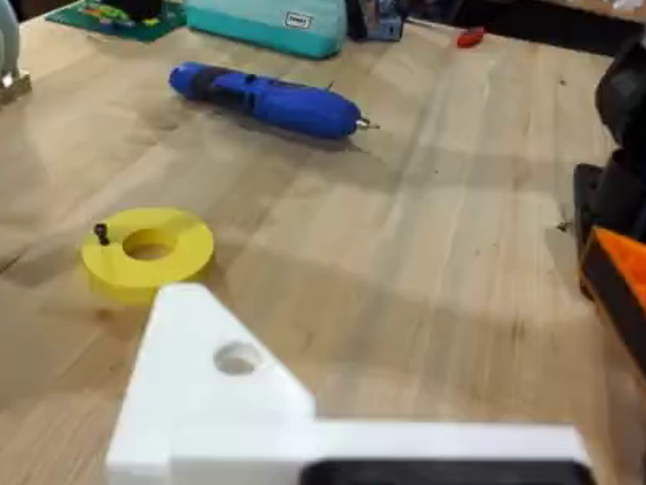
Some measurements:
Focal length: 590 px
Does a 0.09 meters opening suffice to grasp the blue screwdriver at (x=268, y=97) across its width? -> yep
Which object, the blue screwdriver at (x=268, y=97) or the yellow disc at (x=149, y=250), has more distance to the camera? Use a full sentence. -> Of the blue screwdriver at (x=268, y=97) and the yellow disc at (x=149, y=250), the one with the larger depth is the blue screwdriver.
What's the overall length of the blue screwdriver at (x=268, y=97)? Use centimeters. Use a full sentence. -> The actual length of the blue screwdriver at (x=268, y=97) is close to 21.2 centimeters.
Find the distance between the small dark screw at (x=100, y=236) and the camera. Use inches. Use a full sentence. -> In camera coordinates, the small dark screw at (x=100, y=236) has a depth of 15.8 inches.
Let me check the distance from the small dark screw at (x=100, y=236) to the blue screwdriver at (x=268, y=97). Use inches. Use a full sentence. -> The blue screwdriver at (x=268, y=97) lies at a distance from the small dark screw at (x=100, y=236) of about 9.6 inches.
